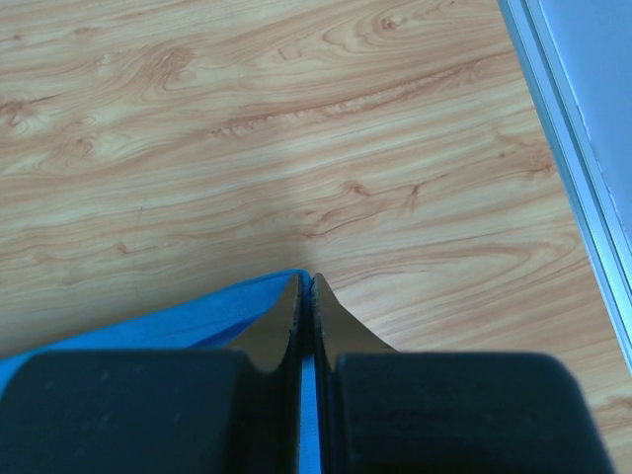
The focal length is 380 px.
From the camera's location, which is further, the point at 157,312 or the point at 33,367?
the point at 157,312

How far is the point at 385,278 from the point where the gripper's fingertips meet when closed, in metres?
0.114

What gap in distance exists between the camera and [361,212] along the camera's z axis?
0.840 ft

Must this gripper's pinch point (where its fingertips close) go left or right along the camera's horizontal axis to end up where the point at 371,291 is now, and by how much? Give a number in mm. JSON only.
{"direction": "right", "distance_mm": 40}

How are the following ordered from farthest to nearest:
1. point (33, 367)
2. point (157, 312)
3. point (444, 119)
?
1. point (444, 119)
2. point (157, 312)
3. point (33, 367)

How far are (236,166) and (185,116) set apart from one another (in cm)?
5.0

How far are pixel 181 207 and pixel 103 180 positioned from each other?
5.6 cm

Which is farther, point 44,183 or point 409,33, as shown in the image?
point 409,33

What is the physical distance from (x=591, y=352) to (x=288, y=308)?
244 mm

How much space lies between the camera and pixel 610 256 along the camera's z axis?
0.268m

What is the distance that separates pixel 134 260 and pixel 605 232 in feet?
1.078

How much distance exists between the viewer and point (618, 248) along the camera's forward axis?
0.270m

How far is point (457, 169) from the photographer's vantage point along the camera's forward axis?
0.858 ft

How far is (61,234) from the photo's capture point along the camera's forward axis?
24.9cm

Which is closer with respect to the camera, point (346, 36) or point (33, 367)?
point (33, 367)

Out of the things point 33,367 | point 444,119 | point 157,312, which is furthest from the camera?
point 444,119

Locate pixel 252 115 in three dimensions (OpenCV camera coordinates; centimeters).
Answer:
(-4.1, -8.2, 26.2)

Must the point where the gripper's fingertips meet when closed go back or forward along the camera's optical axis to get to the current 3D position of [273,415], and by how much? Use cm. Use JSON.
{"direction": "back", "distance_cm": 9.6}

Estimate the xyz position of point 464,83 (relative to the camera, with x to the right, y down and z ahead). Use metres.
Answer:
(0.108, -0.108, 0.269)

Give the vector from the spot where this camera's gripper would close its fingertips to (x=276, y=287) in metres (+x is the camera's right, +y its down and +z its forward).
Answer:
(-0.022, 0.013, 0.095)

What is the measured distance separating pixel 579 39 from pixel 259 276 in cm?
30.6

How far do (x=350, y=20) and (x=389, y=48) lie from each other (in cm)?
3.5

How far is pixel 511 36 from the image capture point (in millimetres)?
287

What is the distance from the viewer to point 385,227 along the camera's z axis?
0.838ft

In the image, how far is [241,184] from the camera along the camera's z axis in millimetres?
256

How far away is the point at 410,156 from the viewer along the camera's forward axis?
10.30 inches

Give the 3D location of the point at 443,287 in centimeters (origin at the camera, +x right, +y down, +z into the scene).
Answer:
(8.7, 3.5, 25.2)
